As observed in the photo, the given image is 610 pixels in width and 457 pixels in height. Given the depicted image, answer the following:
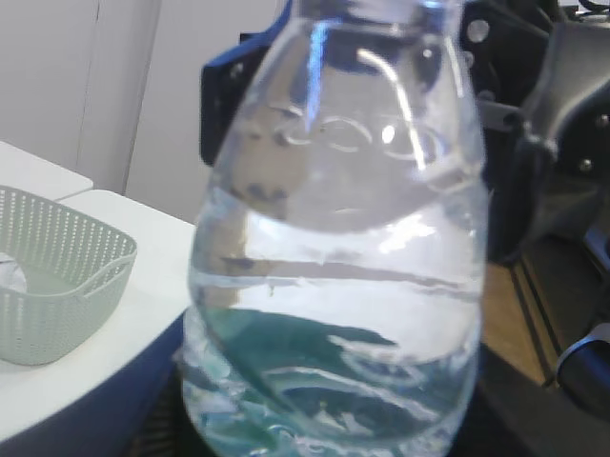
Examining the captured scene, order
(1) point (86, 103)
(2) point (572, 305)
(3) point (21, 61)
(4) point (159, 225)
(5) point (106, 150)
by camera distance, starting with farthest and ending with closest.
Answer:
(2) point (572, 305)
(5) point (106, 150)
(1) point (86, 103)
(3) point (21, 61)
(4) point (159, 225)

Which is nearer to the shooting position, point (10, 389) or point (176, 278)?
point (10, 389)

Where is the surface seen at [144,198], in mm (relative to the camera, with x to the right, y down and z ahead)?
(-708, -62, 2069)

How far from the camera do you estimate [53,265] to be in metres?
0.551

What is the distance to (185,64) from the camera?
1830mm

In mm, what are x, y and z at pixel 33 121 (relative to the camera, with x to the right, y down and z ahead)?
(-829, -279, 1444)

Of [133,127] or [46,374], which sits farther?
[133,127]

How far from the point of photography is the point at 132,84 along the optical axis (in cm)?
184.6

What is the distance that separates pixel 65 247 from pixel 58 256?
1.5 centimetres

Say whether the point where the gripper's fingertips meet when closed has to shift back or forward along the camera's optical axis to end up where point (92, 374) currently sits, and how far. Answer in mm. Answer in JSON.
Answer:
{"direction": "forward", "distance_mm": 329}

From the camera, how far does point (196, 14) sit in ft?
5.772

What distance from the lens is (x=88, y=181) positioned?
80.2 cm

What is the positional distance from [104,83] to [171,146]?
1.212ft

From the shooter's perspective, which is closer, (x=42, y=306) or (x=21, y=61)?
(x=42, y=306)

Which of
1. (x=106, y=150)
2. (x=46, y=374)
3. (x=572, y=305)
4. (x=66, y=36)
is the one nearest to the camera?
(x=46, y=374)

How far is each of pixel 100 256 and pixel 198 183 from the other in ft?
4.961

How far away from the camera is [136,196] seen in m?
2.071

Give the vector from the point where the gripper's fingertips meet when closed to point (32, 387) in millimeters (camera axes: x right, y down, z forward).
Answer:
(-244, 123, 299)

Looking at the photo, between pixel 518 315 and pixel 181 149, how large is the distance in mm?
1974

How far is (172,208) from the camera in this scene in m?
2.077

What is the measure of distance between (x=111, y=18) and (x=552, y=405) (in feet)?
5.929

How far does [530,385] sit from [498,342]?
2.447m

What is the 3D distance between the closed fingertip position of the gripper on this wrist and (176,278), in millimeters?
539

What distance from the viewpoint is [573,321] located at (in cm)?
270.7

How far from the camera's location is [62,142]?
1600 mm

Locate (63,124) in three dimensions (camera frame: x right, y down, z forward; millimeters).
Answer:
(-804, -294, 1570)

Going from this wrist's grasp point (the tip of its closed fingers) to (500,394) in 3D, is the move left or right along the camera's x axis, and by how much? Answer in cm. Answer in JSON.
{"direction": "right", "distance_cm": 3.0}
